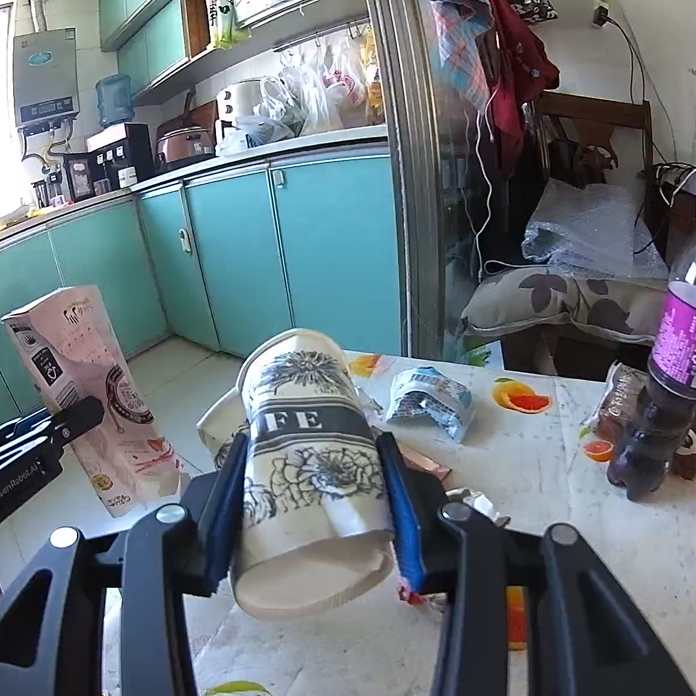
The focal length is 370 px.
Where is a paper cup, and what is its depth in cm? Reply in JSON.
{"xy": [318, 532], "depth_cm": 8.0}
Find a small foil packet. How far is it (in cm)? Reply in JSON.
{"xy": [418, 391], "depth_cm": 34.6}
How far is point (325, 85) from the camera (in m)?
0.988
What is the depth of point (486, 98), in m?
0.520
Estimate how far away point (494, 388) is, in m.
0.379
